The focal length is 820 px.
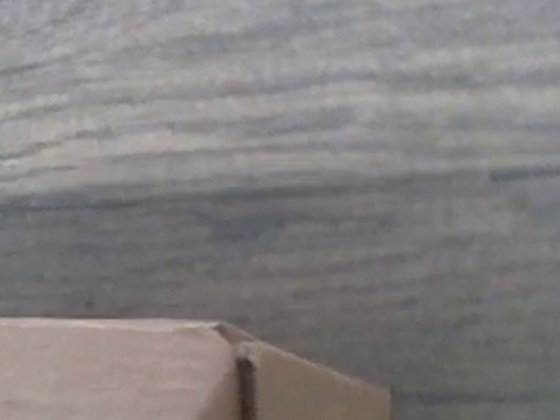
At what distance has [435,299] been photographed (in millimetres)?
191

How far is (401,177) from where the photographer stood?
0.206 metres

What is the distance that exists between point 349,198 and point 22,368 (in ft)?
0.420

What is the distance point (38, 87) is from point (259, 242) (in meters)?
0.094

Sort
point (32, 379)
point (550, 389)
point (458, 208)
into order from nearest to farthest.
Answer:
1. point (32, 379)
2. point (550, 389)
3. point (458, 208)

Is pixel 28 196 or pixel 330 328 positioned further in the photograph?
pixel 28 196

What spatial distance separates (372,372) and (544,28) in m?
0.097

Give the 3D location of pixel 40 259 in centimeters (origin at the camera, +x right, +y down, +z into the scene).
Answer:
(-6.8, 1.4, 22.9)

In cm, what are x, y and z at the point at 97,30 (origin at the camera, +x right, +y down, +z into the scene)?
(-5.7, -5.5, 25.6)

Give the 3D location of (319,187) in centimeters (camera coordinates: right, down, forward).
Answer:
(1.0, -0.5, 21.2)

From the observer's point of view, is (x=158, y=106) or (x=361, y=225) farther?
(x=158, y=106)

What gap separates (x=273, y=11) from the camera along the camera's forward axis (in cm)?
23.9

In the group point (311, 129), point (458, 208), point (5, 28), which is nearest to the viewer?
point (458, 208)

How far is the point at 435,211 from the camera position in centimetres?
20.0

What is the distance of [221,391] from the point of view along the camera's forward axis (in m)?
0.087

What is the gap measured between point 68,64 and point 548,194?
0.148 meters

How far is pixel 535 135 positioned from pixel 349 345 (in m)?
0.068

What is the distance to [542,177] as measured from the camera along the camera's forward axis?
0.196 meters

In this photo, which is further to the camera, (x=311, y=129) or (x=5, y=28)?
(x=5, y=28)

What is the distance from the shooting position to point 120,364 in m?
0.090

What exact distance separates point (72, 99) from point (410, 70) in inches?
3.99

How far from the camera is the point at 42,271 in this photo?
0.227 m

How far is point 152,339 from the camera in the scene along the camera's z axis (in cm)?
9.4
